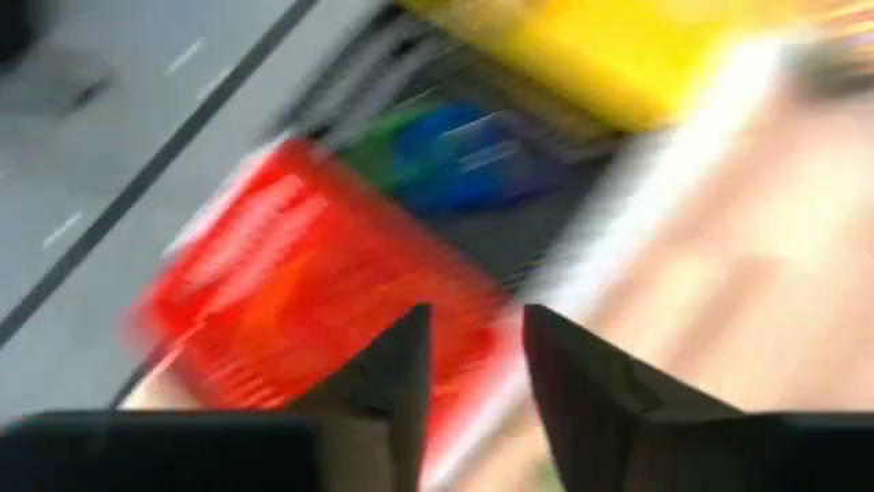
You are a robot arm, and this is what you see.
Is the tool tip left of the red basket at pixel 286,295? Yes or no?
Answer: no
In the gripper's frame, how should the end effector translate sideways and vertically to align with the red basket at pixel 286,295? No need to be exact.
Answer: 10 centimeters left, 5 centimeters down
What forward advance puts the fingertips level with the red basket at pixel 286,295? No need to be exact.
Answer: 13 centimeters
